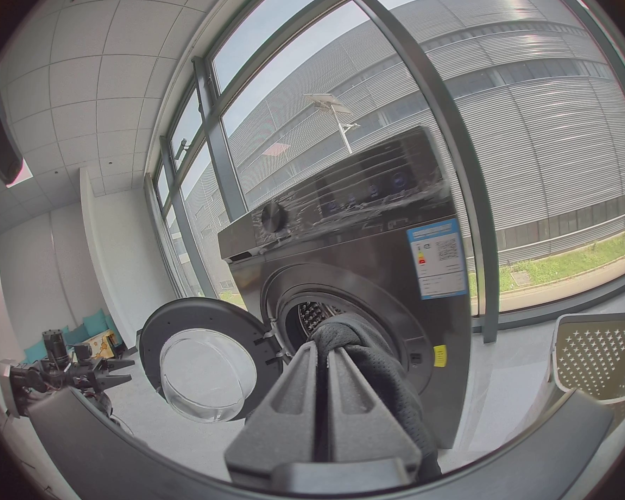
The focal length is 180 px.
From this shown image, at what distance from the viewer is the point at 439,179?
182 millimetres

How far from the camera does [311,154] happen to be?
99.4 cm

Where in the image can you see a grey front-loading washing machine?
[352, 238]

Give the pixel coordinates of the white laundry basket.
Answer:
(598, 357)

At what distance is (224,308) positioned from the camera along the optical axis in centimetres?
46.3

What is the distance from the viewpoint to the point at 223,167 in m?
1.357

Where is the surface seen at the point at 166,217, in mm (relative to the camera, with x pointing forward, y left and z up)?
(2991, 2853, 614)

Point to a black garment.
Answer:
(373, 372)

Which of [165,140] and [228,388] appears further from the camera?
[165,140]

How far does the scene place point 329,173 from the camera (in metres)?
0.274

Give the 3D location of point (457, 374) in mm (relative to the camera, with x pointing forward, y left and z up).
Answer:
(235, -262, -229)

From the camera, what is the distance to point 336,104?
31.76 inches

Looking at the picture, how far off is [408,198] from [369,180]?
59mm

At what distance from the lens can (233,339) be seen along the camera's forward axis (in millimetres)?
467

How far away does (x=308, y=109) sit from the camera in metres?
0.908

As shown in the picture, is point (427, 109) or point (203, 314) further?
point (427, 109)

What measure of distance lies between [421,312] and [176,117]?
3.135 metres

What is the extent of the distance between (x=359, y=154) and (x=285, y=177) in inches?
39.96

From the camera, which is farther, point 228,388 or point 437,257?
point 228,388

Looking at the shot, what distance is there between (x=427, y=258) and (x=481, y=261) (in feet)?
2.002
